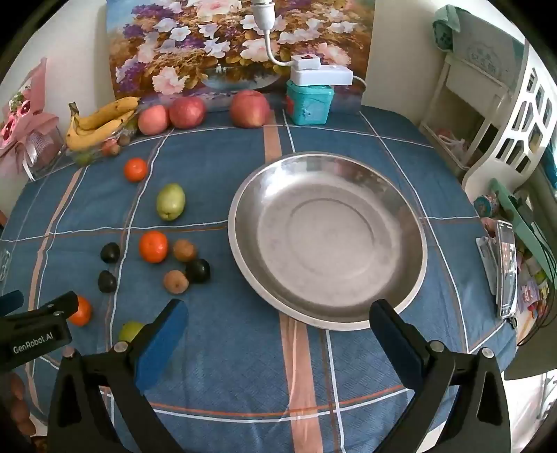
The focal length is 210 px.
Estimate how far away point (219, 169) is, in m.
0.289
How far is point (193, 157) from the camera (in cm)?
30.3
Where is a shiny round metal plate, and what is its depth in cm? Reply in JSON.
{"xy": [323, 236], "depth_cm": 24.4}
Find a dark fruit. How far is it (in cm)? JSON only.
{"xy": [198, 269], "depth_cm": 19.6}
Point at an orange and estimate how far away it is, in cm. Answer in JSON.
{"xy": [153, 243], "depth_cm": 19.9}
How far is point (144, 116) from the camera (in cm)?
31.1
